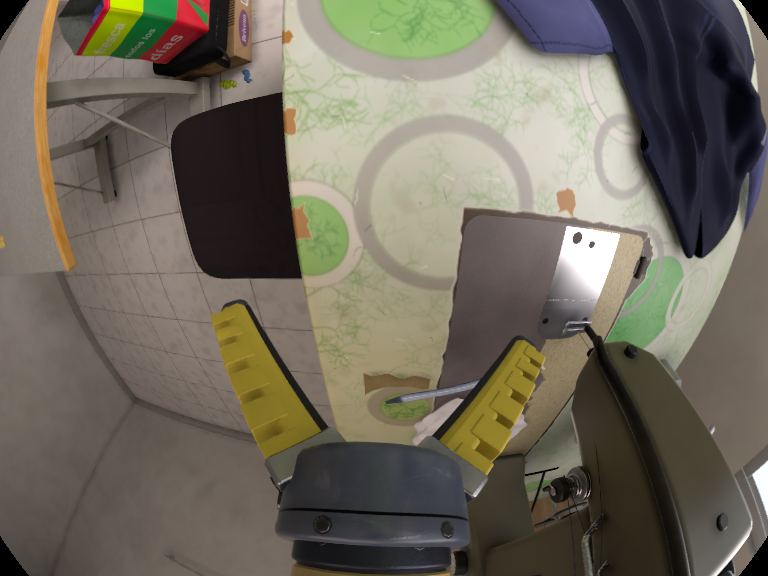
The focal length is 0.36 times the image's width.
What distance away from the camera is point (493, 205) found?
16.6cm

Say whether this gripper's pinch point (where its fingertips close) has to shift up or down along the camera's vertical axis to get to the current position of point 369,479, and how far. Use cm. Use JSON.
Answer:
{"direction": "down", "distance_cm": 1.7}

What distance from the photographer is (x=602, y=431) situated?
11.3 centimetres

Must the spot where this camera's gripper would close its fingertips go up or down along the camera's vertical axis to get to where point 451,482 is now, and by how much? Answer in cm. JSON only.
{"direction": "down", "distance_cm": 2.3}

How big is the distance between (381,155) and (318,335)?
0.154m

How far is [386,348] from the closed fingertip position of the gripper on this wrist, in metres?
0.118

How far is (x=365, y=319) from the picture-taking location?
8.61 inches

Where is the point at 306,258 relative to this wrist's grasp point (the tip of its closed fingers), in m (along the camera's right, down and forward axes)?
(-0.055, -0.043, 0.072)

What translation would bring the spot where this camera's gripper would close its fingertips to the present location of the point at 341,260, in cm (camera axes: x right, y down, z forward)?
(-2.9, -4.1, 7.2)

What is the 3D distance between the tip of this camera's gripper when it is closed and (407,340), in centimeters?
11.2

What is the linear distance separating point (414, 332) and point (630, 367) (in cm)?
16.8

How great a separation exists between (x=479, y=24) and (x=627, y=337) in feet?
1.069

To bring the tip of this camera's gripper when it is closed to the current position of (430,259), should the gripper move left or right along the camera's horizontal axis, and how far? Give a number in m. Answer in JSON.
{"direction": "right", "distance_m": 0.033}

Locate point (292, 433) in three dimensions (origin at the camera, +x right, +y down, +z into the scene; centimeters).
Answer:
(-2.5, 3.9, 6.4)

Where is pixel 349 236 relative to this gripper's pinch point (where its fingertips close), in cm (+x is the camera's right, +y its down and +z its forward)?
(-2.2, -5.7, 6.2)

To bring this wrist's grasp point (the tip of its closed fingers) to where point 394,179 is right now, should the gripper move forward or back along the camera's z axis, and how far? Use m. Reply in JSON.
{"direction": "forward", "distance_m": 0.041}

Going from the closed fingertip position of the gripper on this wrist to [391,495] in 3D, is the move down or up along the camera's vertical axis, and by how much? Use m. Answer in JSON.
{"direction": "down", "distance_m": 0.019}

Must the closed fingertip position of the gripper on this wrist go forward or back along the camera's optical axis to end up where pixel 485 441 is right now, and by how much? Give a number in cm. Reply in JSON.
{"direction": "back", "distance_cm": 5.1}

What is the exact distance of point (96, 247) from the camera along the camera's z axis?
1028 millimetres

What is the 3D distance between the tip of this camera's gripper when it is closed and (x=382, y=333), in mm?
106
